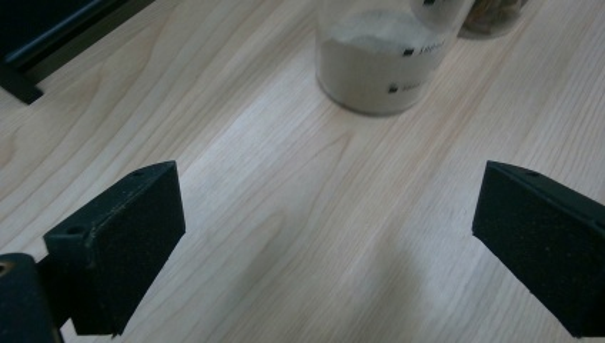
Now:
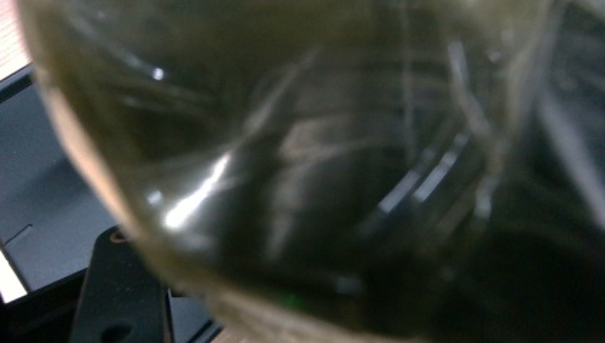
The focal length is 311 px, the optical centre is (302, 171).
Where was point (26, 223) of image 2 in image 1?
out of view
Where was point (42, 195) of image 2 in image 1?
out of view
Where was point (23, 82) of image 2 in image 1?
out of view
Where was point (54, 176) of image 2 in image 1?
out of view
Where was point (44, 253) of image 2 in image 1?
out of view
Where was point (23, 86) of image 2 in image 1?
out of view
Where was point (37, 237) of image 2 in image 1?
out of view
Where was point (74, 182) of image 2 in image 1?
out of view
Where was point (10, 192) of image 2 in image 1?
out of view
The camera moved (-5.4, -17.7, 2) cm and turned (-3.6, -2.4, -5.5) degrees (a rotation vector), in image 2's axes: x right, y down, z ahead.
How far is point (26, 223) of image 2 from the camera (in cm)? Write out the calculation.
Same point in image 1: out of view, so can't triangulate
Depth ≈ 16.4 cm
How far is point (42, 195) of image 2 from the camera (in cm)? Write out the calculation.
Same point in image 1: out of view, so can't triangulate
Depth ≈ 16.9 cm
